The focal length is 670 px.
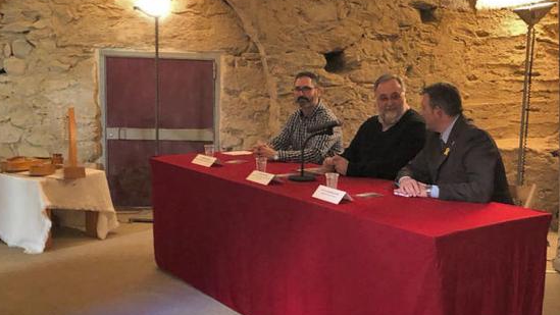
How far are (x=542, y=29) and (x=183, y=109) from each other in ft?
11.5

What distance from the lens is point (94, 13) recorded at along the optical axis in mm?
6516

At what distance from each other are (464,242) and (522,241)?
39 cm

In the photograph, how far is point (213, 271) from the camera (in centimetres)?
411

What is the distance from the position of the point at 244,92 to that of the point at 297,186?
3213mm

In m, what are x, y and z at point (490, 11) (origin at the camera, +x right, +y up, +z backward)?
(1.94, 1.35, -6.13)

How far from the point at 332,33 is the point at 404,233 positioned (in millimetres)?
3566

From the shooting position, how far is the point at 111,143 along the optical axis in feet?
21.9

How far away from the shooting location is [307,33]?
5.95m

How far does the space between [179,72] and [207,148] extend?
7.20 ft

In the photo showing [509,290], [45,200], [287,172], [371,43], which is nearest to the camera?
[509,290]

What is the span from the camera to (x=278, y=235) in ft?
11.3

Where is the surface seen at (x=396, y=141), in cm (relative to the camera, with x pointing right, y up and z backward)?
(70, 10, -401)

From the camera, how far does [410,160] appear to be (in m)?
3.97

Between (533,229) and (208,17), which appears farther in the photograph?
(208,17)

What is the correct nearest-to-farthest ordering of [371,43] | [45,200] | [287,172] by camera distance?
[287,172], [45,200], [371,43]

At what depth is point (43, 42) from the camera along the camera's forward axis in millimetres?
6528

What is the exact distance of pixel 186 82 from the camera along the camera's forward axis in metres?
6.65

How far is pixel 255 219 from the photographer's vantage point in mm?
3646

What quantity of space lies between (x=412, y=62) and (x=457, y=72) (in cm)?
45

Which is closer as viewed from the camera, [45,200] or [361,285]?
[361,285]

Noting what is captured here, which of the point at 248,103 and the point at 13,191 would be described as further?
the point at 248,103

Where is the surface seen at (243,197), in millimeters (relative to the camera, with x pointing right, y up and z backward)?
(-203, -222, -3736)
